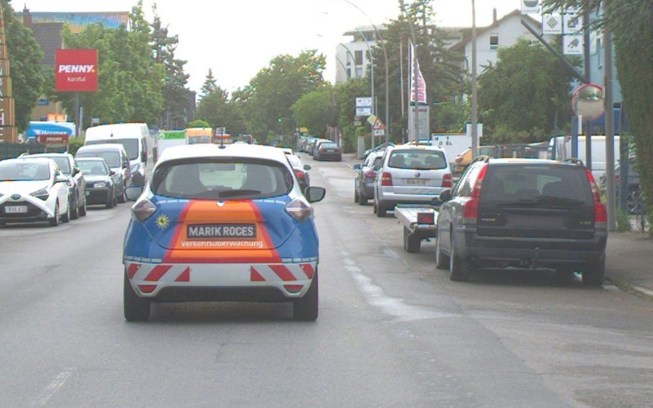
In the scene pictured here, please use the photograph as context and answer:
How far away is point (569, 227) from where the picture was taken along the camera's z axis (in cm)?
2529

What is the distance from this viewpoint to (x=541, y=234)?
25395 mm

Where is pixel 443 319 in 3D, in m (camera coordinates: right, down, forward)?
(1.08, 1.05, 20.50)

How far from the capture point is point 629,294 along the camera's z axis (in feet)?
82.7

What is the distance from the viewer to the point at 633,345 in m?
18.7

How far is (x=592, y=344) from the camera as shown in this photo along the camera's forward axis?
18471mm

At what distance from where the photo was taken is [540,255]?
2534 cm

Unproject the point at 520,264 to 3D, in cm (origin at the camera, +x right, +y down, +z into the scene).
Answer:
(223, 69, 2572)

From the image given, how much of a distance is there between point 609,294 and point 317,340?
731cm

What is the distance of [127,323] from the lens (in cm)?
1982

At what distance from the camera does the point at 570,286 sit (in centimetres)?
2614

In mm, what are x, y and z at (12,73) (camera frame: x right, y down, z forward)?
(-10788, -4459, 76709)

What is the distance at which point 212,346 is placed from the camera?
18.2 metres
